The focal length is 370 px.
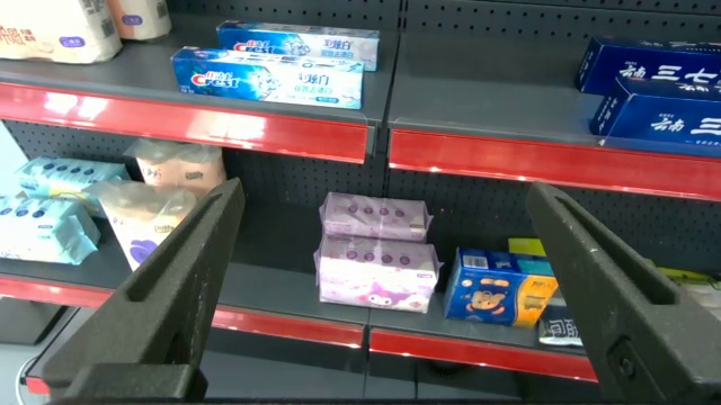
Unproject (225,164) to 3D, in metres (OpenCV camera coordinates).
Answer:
(-0.292, -0.104, 0.815)

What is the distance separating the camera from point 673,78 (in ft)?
1.357

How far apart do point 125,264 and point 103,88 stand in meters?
0.437

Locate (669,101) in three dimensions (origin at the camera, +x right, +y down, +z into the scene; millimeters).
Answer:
(279, -98, 321)

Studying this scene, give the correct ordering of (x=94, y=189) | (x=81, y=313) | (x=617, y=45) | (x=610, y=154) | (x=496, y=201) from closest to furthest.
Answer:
(x=610, y=154) → (x=617, y=45) → (x=94, y=189) → (x=496, y=201) → (x=81, y=313)

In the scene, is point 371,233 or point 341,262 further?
point 371,233

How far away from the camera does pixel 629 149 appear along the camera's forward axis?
34.9 cm

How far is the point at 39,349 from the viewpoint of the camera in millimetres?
1113

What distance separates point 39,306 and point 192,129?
1.199 meters

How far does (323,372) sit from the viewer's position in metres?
0.972

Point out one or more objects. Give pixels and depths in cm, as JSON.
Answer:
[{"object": "blue box", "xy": [495, 286], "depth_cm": 59.1}]

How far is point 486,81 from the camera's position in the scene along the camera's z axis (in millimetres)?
456

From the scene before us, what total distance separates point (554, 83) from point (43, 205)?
91.0cm

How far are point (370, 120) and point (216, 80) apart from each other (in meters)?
0.166

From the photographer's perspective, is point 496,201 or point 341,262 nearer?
point 341,262

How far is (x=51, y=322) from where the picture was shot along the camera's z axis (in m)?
1.136

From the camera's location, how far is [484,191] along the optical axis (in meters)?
0.752

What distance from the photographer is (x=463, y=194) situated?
764 millimetres
